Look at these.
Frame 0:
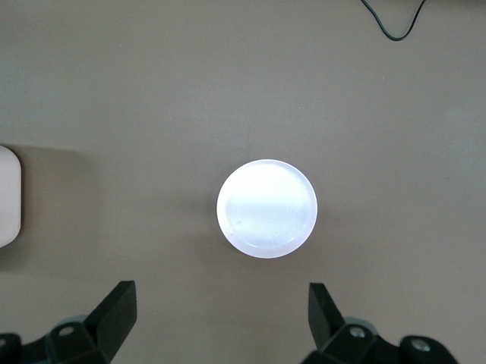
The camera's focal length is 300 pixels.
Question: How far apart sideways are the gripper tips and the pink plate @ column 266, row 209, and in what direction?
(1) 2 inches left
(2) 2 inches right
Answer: 2

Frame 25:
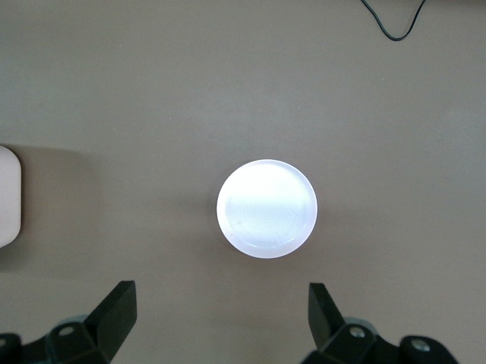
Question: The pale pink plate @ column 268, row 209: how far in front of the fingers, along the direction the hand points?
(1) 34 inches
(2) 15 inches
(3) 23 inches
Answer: 2

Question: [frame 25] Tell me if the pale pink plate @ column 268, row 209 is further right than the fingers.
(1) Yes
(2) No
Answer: 1

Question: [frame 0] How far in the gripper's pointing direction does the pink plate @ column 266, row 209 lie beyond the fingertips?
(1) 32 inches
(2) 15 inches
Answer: 2

